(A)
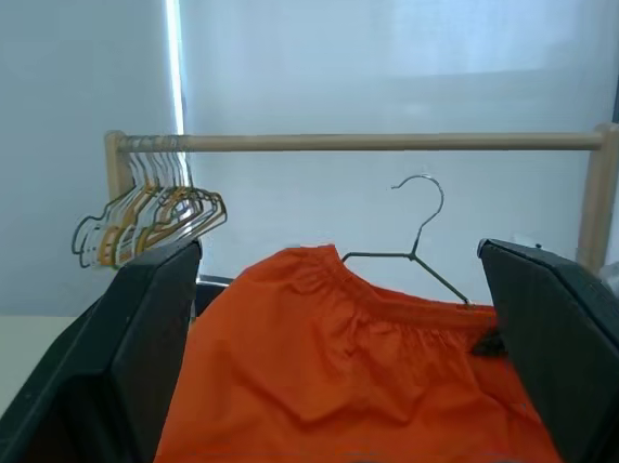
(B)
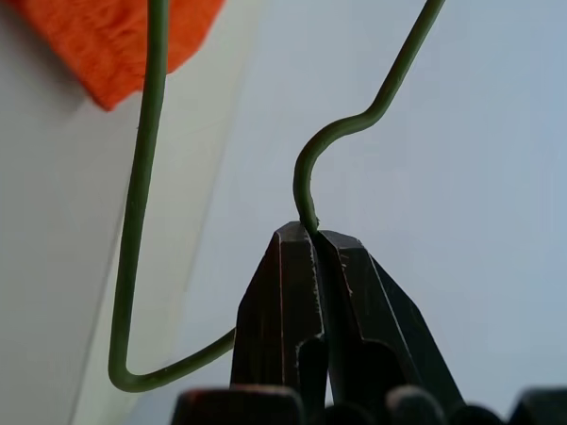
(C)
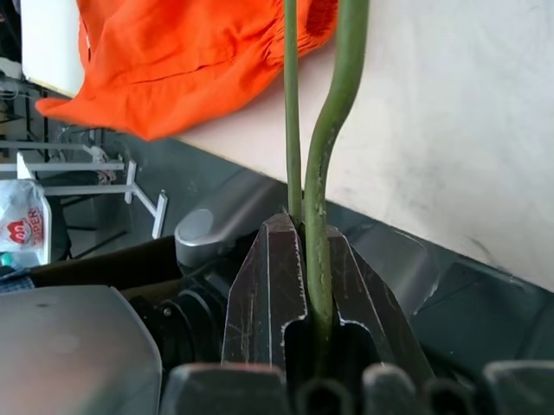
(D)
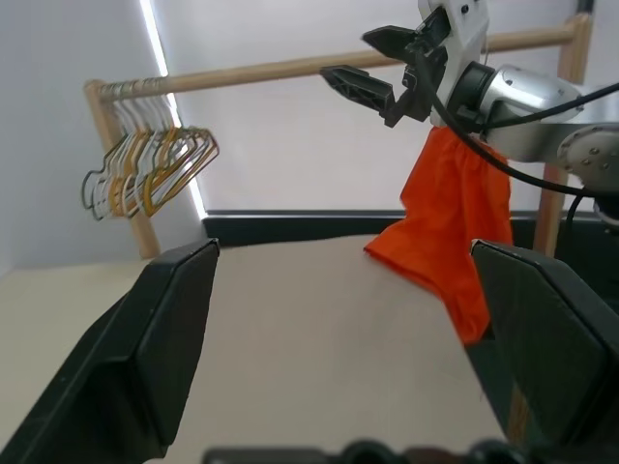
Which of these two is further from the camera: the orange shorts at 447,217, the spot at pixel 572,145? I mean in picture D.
orange shorts at 447,217
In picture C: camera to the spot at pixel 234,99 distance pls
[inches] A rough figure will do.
8
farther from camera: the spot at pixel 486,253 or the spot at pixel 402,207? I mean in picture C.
spot at pixel 402,207
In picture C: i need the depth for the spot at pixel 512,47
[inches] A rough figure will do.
5
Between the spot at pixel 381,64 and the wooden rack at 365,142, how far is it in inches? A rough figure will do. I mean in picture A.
14
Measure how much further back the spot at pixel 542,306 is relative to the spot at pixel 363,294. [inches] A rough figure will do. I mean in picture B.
24
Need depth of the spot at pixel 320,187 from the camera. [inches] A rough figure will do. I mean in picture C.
3
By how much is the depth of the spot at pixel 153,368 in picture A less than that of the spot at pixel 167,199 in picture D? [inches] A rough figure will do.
25
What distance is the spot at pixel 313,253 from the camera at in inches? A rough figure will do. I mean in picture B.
3
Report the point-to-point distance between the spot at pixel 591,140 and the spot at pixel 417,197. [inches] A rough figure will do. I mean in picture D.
14
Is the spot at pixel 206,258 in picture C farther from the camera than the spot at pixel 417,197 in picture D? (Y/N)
N
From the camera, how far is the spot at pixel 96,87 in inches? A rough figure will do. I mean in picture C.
12
